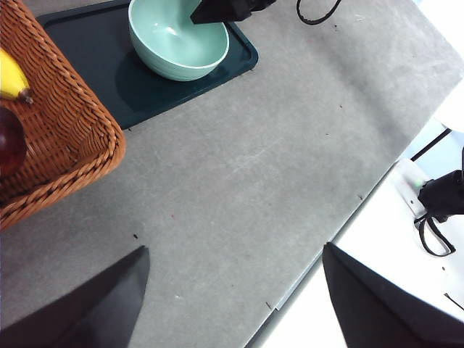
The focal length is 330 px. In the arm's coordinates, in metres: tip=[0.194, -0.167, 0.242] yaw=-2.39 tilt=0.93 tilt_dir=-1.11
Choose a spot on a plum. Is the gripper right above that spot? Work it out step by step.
Plum: pixel (11, 142)
Where the gripper would land: (152, 322)
Gap right in the picture ≈ -0.138 m
Gap up in the picture ≈ 0.121 m
Picture right, in the arm's axes = (cos(yaw), sin(yaw)) = (cos(-2.39), sin(-2.39)) = (-0.731, -0.683)
Picture up, in the arm's axes = (-sin(yaw), cos(yaw)) = (0.683, -0.731)
Move = gap right × picture right + gap up × picture up = -0.138 × (-0.731, -0.683) + 0.121 × (0.683, -0.731) = (0.184, 0.006) m
New position = tip + move = (0.194, -0.167) + (0.184, 0.006) = (0.378, -0.161) m
Length of the move = √(0.184² + 0.006²) = 0.184 m
Lined up (within 0.02 m)? 0.184 ≥ 0.02, so no
